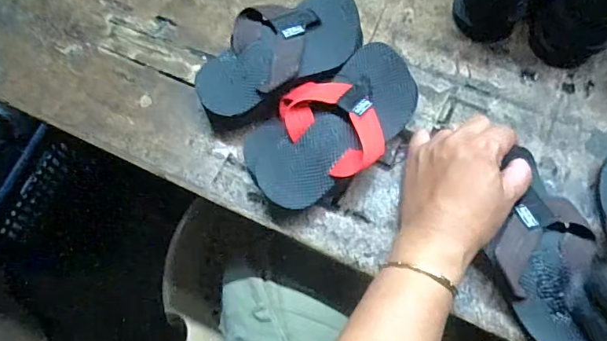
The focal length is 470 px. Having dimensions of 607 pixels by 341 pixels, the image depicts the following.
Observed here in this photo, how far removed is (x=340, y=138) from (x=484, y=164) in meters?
0.122

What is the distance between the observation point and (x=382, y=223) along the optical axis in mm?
425

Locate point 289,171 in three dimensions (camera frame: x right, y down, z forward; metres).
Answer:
(-0.012, 0.001, 0.416)

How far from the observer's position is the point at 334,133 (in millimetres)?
415

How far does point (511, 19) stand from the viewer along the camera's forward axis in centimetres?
47.6

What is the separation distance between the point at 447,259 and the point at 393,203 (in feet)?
0.310

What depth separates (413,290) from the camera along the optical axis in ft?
1.065

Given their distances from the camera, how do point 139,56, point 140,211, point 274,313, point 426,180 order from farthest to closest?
point 140,211, point 139,56, point 274,313, point 426,180

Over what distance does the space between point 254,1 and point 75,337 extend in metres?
0.949

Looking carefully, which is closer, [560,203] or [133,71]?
[560,203]

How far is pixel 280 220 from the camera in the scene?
0.433 metres

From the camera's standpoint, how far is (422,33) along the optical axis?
500 mm

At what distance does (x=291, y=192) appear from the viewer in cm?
41.1

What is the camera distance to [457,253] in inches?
13.82

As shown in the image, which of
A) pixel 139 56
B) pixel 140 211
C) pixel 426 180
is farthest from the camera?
pixel 140 211

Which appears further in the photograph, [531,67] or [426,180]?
[531,67]

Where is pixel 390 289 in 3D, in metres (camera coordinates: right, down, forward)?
(0.061, 0.082, 0.327)

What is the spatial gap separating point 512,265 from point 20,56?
52.4cm

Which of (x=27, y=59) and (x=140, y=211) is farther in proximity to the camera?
(x=140, y=211)

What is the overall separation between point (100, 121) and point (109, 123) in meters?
0.011

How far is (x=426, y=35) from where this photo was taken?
49.9 cm

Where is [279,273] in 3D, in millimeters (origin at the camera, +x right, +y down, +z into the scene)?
(-25, 108, 503)

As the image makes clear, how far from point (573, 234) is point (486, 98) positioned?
0.157m
